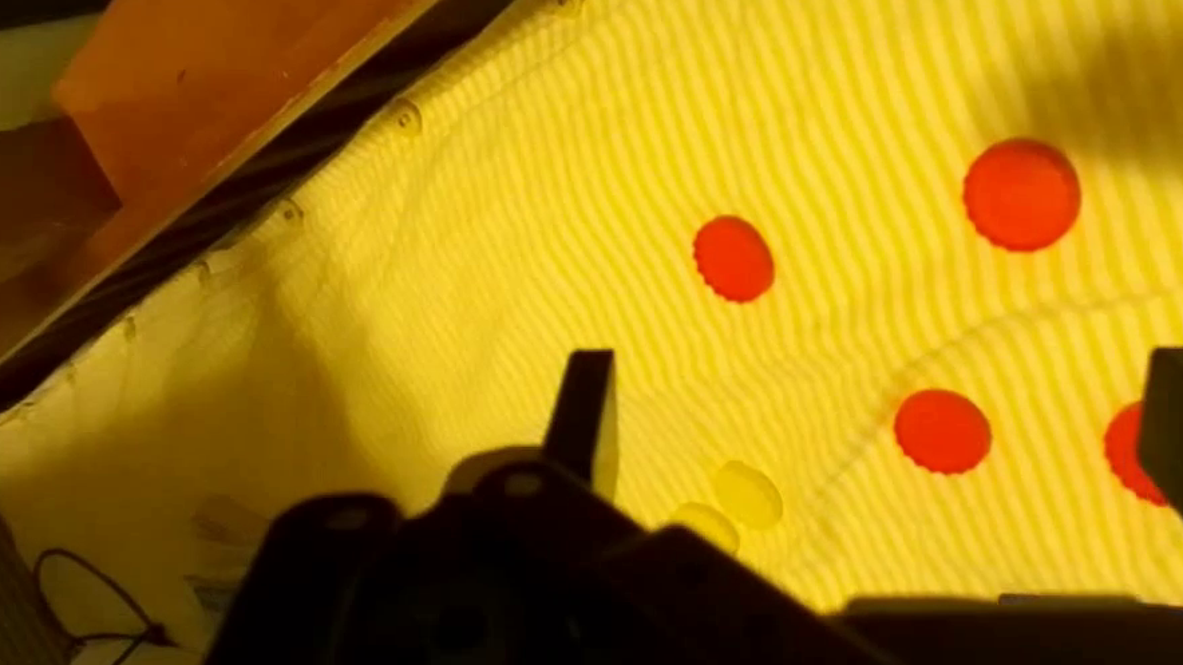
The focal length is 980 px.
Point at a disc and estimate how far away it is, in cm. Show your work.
Location: (944, 432)
Opposite edges: (897, 409), (987, 454)
Size in the image = √((987 − 897)² + (454 − 409)²) = 101 px
Physical size ≈ 3.2 cm
Distance from the camera = focal length × physical size ÷ size in the image = 980 × 3.2 ÷ 101 = 31.0 cm
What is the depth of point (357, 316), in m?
0.50
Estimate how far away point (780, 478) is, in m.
0.39
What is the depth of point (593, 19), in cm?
34.5
